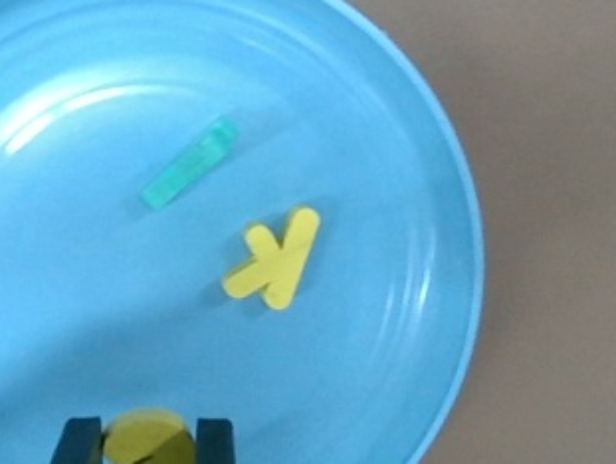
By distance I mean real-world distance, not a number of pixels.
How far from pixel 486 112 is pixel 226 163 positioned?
8.8cm

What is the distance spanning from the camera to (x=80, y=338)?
0.232 meters

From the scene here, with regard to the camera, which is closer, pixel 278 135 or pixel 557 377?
pixel 278 135

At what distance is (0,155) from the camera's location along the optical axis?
0.215m

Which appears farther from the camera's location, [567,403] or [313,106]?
[567,403]

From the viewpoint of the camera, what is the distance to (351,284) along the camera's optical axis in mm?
250

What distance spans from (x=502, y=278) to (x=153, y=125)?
0.423ft

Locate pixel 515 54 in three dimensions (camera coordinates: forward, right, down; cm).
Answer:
(25.7, 6.6, -5.8)

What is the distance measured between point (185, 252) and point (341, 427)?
76 millimetres

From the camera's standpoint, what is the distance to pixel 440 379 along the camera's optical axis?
24.8 cm

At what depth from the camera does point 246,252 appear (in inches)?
9.44

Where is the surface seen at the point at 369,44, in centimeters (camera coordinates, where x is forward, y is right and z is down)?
(22.0, 1.7, -5.3)

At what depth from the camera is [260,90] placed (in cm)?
22.9

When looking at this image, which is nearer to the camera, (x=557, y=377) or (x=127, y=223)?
(x=127, y=223)

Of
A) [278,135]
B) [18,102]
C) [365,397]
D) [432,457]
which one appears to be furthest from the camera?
[432,457]

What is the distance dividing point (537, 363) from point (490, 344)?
19 millimetres

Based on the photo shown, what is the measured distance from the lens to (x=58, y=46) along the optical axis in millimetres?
210

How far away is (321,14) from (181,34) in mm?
41

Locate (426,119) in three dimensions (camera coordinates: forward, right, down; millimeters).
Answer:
(230, 34, -33)

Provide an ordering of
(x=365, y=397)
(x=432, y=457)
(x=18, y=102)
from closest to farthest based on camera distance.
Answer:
(x=18, y=102) < (x=365, y=397) < (x=432, y=457)

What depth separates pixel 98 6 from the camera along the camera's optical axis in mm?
208

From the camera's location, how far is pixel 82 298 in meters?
0.230

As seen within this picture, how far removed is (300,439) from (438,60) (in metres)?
0.129
